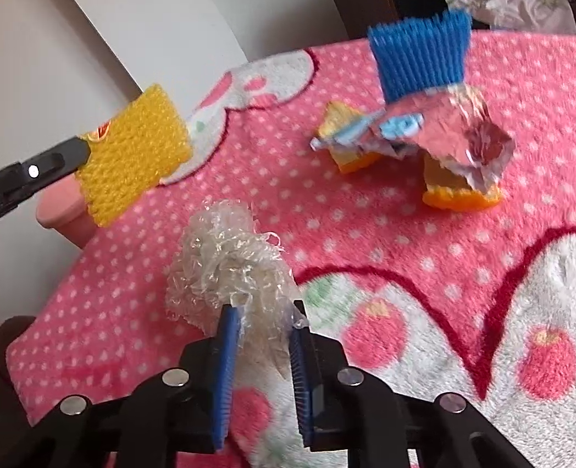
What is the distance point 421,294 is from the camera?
144 mm

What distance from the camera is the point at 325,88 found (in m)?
0.291

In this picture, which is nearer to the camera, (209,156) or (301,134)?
(301,134)

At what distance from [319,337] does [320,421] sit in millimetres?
34

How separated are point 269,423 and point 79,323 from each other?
0.181 meters

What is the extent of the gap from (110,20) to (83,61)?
16.4 cm

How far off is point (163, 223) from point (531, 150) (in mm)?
271

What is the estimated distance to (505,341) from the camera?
11.3 cm

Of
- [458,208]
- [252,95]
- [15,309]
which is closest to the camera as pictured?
[458,208]

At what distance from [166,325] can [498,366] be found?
7.00 inches

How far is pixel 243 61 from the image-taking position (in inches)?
31.88

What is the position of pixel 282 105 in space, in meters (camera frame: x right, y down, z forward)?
(-0.004, -0.122, 0.306)

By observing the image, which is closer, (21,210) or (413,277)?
(413,277)

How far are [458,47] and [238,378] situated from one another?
20.5 centimetres

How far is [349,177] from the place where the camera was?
0.689ft

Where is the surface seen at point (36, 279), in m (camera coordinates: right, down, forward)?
(-0.820, 0.157, 0.877)

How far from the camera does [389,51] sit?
0.151m

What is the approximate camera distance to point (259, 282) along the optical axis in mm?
127

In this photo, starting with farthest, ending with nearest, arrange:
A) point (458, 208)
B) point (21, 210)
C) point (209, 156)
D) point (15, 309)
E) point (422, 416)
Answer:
1. point (15, 309)
2. point (21, 210)
3. point (209, 156)
4. point (458, 208)
5. point (422, 416)

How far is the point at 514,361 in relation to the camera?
10.6 centimetres

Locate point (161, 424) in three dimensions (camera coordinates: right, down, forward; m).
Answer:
(-0.027, 0.042, 0.061)

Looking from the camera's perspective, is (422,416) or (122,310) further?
(122,310)

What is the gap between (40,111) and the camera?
672 mm
